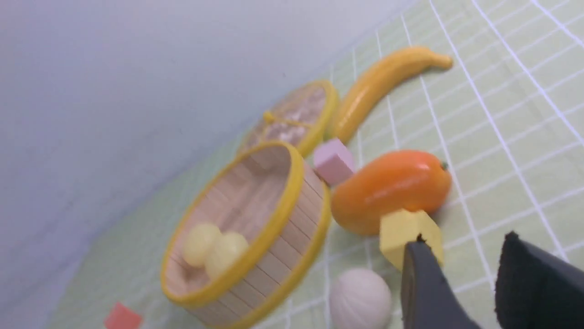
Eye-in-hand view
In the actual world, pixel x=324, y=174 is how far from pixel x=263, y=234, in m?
About 0.11 m, straight-line.
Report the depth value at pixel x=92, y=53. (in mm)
The camera is 741 mm from pixel x=92, y=53.
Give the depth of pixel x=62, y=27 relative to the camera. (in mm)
It's roughly 713 mm from the lens.
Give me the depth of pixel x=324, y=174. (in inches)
Its depth is about 19 in.
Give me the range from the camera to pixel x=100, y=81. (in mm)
The camera is 772 mm from pixel x=100, y=81.
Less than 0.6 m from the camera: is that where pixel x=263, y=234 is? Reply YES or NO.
YES.
